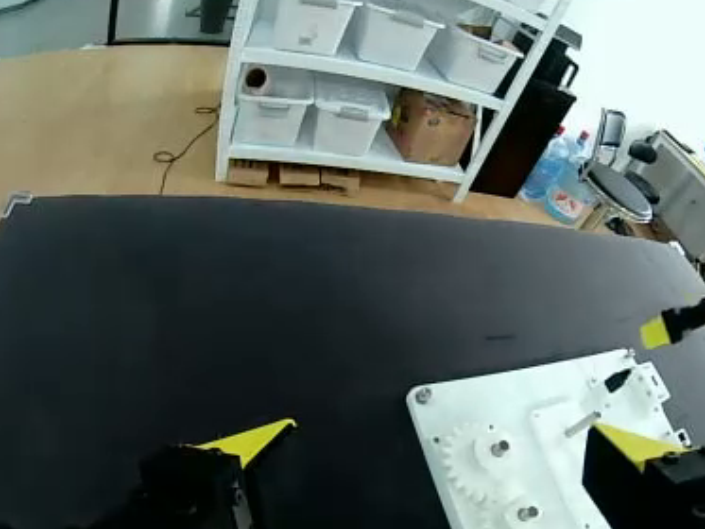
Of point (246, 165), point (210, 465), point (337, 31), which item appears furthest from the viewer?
point (246, 165)

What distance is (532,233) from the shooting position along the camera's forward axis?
0.519 m

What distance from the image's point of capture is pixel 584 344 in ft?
1.277

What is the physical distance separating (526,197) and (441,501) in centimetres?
194.3

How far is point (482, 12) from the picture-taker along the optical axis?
147.9cm

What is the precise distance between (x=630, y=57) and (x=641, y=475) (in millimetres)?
2665

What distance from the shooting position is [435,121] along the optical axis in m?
1.518

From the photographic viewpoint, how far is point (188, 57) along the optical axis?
82.75 inches

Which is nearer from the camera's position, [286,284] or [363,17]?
[286,284]

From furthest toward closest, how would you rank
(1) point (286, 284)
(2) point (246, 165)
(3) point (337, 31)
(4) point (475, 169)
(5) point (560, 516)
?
1. (4) point (475, 169)
2. (2) point (246, 165)
3. (3) point (337, 31)
4. (1) point (286, 284)
5. (5) point (560, 516)

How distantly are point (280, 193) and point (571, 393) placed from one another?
4.481 ft

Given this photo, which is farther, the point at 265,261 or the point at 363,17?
the point at 363,17

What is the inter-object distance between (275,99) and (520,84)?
0.931m

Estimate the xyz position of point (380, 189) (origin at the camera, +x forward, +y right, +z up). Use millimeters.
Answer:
(1691, 116, 320)

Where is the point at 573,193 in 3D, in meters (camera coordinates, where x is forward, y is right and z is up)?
(1.668, 1.037, 0.354)

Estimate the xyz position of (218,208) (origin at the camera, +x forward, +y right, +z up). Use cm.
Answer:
(38.5, -13.7, 5.6)

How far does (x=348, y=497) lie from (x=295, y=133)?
1.381 m

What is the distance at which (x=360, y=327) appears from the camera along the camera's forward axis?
0.332 metres

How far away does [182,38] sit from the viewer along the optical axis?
81.46 inches

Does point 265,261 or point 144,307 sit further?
point 265,261

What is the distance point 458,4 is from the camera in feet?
4.792

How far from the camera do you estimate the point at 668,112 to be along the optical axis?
197.9cm

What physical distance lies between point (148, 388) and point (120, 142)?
1608 millimetres
